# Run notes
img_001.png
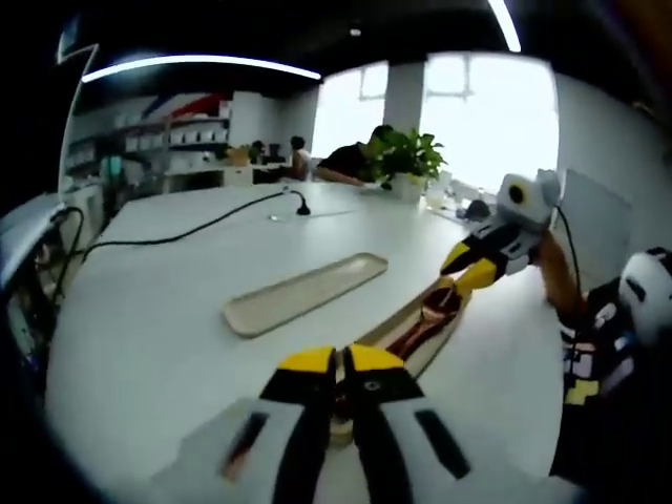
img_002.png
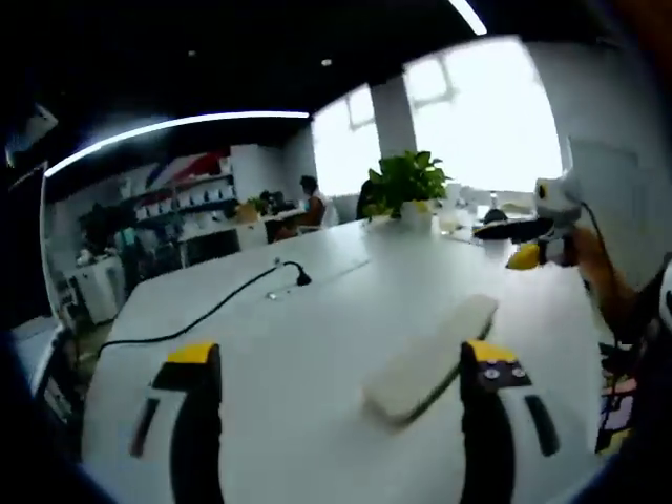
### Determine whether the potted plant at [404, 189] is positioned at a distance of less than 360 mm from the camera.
No.

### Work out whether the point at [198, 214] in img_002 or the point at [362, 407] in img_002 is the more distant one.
It would be the point at [198, 214] in img_002.

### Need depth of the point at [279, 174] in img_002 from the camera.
Somewhere near 4852 mm.

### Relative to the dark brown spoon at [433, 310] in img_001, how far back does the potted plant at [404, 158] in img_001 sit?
Just about 724 mm.

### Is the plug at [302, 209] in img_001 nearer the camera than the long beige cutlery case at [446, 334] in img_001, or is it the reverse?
Should be the long beige cutlery case.

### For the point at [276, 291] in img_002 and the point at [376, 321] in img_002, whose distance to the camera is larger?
I think the point at [276, 291] in img_002.

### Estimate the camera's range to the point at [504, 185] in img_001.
The camera is 211 mm from the point at [504, 185] in img_001.

